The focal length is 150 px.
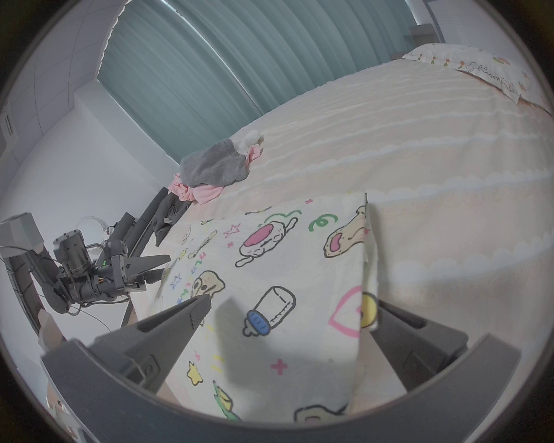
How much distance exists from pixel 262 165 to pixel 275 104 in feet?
4.240

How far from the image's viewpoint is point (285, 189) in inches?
8.81

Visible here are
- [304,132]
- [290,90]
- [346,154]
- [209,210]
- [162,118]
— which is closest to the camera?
[346,154]

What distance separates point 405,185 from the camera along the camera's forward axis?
0.119 m

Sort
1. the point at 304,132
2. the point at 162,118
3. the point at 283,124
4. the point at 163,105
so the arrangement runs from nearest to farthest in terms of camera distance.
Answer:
the point at 304,132 → the point at 283,124 → the point at 163,105 → the point at 162,118

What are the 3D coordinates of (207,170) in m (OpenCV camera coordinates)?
(-0.192, -0.142, 0.375)

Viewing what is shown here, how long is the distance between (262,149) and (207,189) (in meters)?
0.204

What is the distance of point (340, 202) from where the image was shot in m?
0.105

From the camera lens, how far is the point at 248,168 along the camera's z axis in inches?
15.17

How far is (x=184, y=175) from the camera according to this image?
15.30 inches

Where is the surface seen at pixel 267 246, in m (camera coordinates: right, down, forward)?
(-0.007, 0.018, 0.112)

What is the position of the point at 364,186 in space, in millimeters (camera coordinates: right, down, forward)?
(96, -38, 147)

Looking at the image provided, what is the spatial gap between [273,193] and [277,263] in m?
0.158

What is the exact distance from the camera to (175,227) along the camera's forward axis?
0.496 m

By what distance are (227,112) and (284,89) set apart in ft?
2.125

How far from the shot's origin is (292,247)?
10.0 cm

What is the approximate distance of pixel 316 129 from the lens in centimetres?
30.2

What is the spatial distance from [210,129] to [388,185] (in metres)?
1.965

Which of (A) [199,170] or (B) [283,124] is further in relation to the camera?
(B) [283,124]

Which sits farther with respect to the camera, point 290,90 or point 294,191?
point 290,90

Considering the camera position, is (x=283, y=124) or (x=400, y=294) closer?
(x=400, y=294)

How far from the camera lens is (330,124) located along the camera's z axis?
0.926 feet

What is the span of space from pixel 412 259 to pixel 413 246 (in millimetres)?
11
